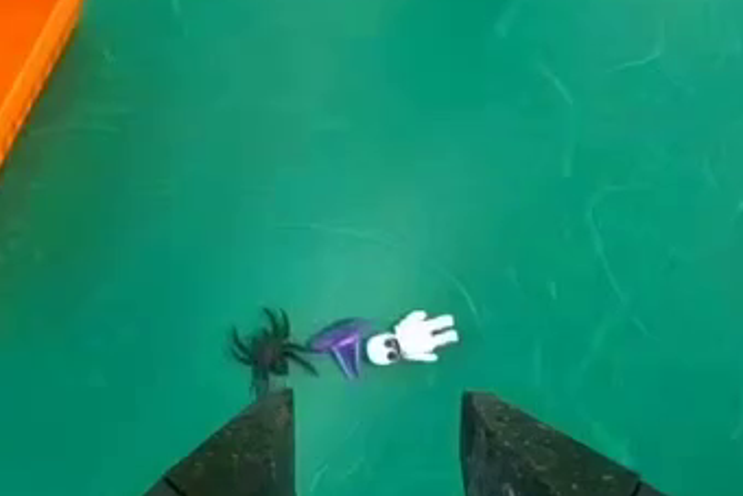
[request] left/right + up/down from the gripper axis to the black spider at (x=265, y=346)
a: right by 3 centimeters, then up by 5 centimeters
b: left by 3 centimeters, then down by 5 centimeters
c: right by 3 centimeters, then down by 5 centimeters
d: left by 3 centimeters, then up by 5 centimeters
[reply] b
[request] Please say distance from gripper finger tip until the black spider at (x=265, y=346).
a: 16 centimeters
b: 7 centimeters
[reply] a
